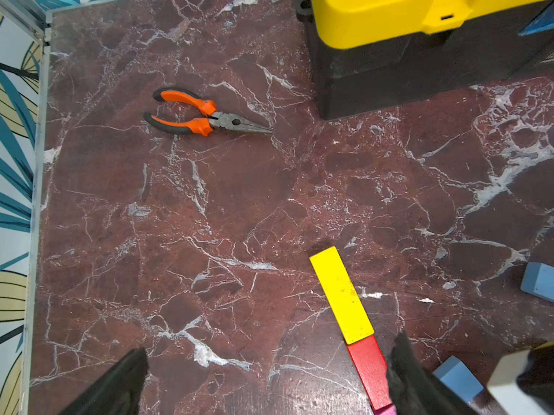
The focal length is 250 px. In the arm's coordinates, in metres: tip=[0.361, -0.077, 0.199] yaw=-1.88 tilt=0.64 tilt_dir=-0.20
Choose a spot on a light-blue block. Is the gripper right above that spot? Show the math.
Light-blue block: at (452, 373)
Where the gripper would land: (279, 295)
Error right in the picture ≈ 0.165 m
Error up in the picture ≈ -0.065 m
Picture right, in the arm's axes = (cos(yaw), sin(yaw)) = (cos(-1.88), sin(-1.88)) = (-0.304, -0.953)
Picture up, in the arm's axes = (-sin(yaw), cos(yaw)) = (0.953, -0.304)
Move = error right × picture right + error up × picture up = 0.165 × (-0.304, -0.953) + (-0.065) × (0.953, -0.304) = (-0.112, -0.137) m
Target = tip + move = (0.361, -0.077) + (-0.112, -0.137) = (0.249, -0.214) m
Length of the move = √((-0.112)² + (-0.137)²) = 0.177 m
Lined up (within 0.02 m)? 0.177 ≥ 0.02, so no
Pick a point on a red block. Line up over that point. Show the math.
Red block: at (364, 351)
Where the gripper would land: (279, 295)
Error right in the picture ≈ 0.085 m
Error up in the picture ≈ -0.049 m
Picture right, in the arm's axes = (cos(yaw), sin(yaw)) = (cos(-1.88), sin(-1.88)) = (-0.304, -0.953)
Picture up, in the arm's axes = (-sin(yaw), cos(yaw)) = (0.953, -0.304)
Move = error right × picture right + error up × picture up = 0.085 × (-0.304, -0.953) + (-0.049) × (0.953, -0.304) = (-0.073, -0.066) m
Target = tip + move = (0.361, -0.077) + (-0.073, -0.066) = (0.288, -0.143) m
Length of the move = √((-0.073)² + (-0.066)²) = 0.098 m
Lined up before the move (within 0.02 m)? 0.098 ≥ 0.02, so no
